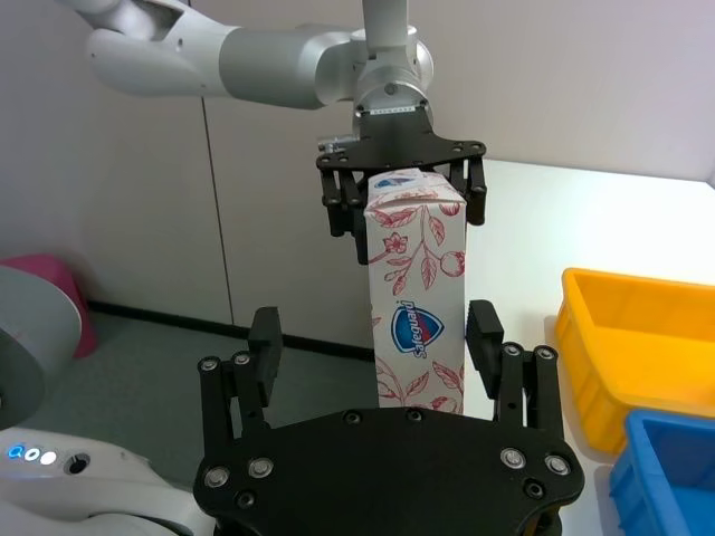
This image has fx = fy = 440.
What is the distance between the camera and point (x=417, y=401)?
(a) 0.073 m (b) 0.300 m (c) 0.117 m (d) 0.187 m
d

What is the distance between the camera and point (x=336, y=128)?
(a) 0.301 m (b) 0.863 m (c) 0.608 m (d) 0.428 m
b

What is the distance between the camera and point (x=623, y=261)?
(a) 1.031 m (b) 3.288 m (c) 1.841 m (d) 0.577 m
d

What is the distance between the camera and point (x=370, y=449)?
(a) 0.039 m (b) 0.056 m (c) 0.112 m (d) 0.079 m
c

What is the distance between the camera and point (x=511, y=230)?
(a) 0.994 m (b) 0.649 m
b

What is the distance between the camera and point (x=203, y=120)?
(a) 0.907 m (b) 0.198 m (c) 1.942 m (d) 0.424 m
a

